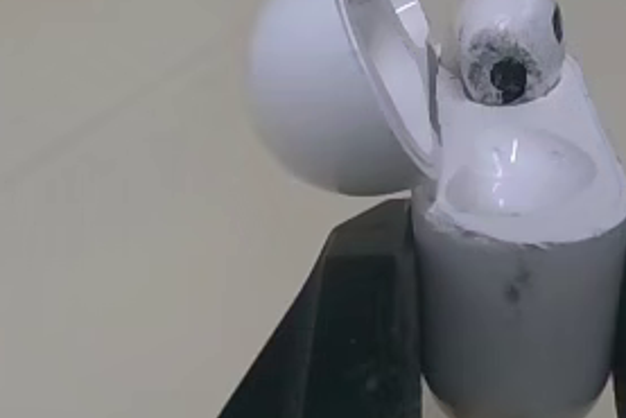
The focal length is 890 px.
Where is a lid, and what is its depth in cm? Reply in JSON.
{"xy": [340, 62], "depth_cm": 7.7}
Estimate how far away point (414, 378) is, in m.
0.069
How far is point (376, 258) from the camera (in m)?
0.076
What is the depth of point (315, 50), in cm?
7.7
